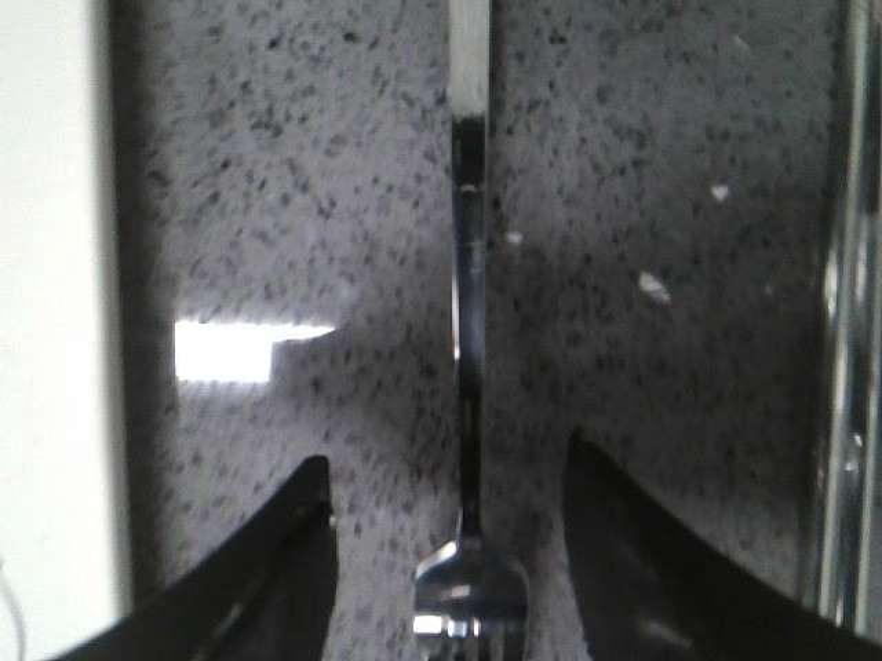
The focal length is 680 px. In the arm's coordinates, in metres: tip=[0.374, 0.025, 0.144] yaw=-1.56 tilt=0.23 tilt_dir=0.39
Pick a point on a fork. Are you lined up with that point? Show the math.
Fork: pixel (469, 415)
Where the gripper would land: (464, 442)
Offset right in the image ≈ 0.001 m
Offset up in the image ≈ 0.006 m
Image right, in the arm's axes = (cos(yaw), sin(yaw)) = (cos(-1.56), sin(-1.56)) = (0.011, -1.000)
Image up, in the arm's axes = (-sin(yaw), cos(yaw)) = (1.000, 0.011)
Move = offset right * image right + offset up * image up = 0.001 * (0.011, -1.000) + 0.006 * (1.000, 0.011) = (0.006, -0.001) m
Goal = tip + move = (0.374, 0.025) + (0.006, -0.001) = (0.380, 0.024) m
Length of the move = sqrt(0.006^2 + (-0.001)^2) = 0.006 m
Lined up (within 0.02 m)? 0.006 < 0.02, so yes
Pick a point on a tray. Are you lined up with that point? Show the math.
Tray: pixel (48, 276)
Where the gripper would land: (464, 442)
Offset right in the image ≈ -0.089 m
Offset up in the image ≈ 0.038 m
Image right, in the arm's axes = (cos(yaw), sin(yaw)) = (cos(-1.56), sin(-1.56)) = (0.011, -1.000)
Image up, in the arm's axes = (-sin(yaw), cos(yaw)) = (1.000, 0.011)
Move = offset right * image right + offset up * image up = -0.089 * (0.011, -1.000) + 0.038 * (1.000, 0.011) = (0.037, 0.089) m
Goal = tip + move = (0.374, 0.025) + (0.037, 0.089) = (0.411, 0.114) m
Length of the move = sqrt(0.037^2 + 0.089^2) = 0.096 m
Lined up (within 0.02 m)? 0.096 >= 0.02, so no
